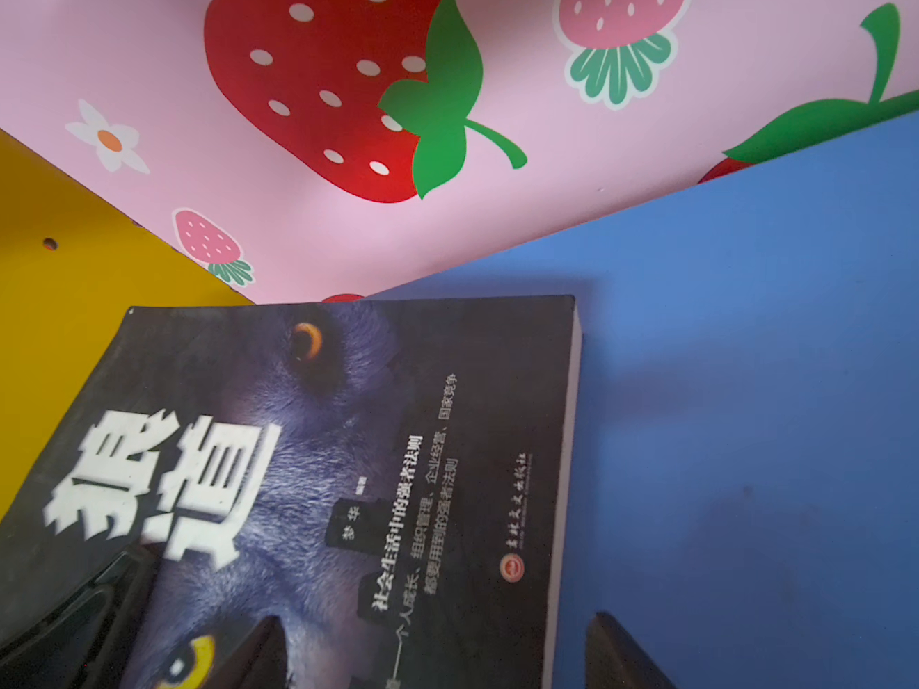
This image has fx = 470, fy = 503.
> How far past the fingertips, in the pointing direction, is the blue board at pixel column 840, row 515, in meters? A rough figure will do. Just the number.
0.01
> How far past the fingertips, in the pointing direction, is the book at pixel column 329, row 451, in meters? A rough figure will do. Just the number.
0.06
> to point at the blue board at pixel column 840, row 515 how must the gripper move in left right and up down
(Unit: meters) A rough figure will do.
0.08 to the right, 0.02 up
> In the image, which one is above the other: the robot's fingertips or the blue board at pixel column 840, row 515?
the blue board at pixel column 840, row 515
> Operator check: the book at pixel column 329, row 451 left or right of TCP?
left
